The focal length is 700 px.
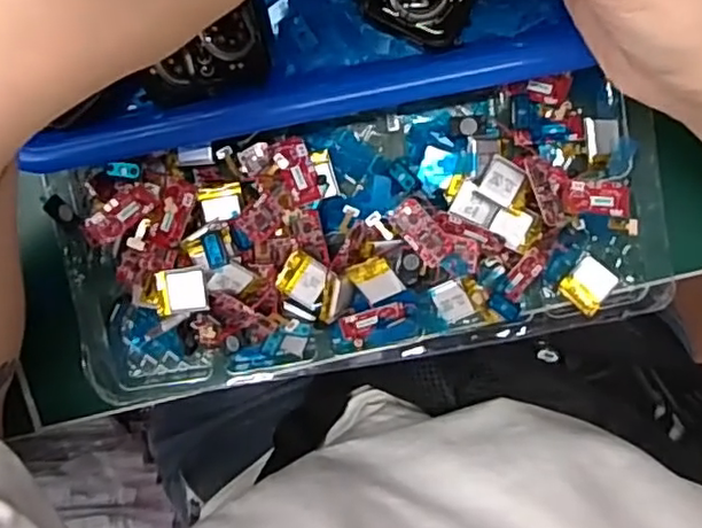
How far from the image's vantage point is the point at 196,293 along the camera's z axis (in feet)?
0.953

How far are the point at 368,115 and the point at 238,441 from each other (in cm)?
28.9

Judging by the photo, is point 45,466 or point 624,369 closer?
point 624,369

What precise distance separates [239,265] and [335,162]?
0.207 feet

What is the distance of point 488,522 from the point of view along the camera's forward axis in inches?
11.49

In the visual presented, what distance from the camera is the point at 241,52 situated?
276 millimetres

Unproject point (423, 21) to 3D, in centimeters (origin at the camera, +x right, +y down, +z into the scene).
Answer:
(2.9, -9.6, 27.6)

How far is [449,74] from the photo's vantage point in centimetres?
29.0

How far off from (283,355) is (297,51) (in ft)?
0.436

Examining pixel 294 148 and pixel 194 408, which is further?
pixel 194 408

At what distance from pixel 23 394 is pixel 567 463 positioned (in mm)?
256

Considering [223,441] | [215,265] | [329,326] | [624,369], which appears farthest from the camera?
[223,441]

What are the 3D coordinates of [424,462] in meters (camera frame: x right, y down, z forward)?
(0.036, 0.097, 0.343)

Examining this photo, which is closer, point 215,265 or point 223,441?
point 215,265

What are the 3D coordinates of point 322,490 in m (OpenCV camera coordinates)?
(-0.013, 0.101, 0.312)

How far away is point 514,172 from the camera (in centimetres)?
29.0

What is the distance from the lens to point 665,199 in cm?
29.7

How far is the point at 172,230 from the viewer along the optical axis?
0.286 metres

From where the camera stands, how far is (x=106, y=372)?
31.8 cm

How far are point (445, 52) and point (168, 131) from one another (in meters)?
0.120

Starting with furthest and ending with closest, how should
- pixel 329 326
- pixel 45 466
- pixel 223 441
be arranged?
pixel 45 466
pixel 223 441
pixel 329 326

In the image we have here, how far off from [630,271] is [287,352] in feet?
0.517

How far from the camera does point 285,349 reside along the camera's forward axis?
316mm
